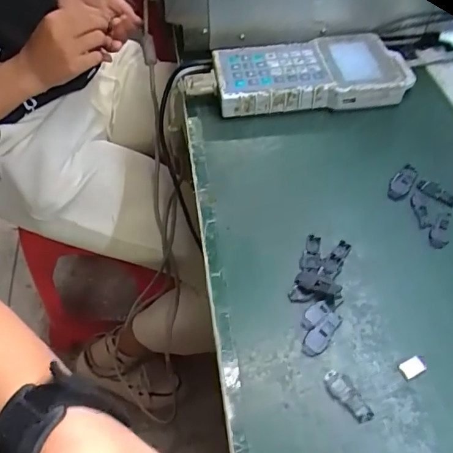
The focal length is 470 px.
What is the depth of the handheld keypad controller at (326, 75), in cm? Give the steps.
Edge pixels: (217, 87), (412, 70)
Actual size ≈ 22.6 cm
Size in pixels = √((412 - 217)² + (87 - 70)²) = 196 px
Depth = focal length · actual size / size in pixels = 470 · 22.6 / 196 = 54.2 cm
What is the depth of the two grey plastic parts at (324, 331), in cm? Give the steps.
Edge pixels: (319, 300), (319, 354)
Actual size ≈ 4.1 cm
Size in pixels = 354 - 300 = 54 px
Depth = focal length · actual size / size in pixels = 470 · 4.1 / 54 = 35.7 cm
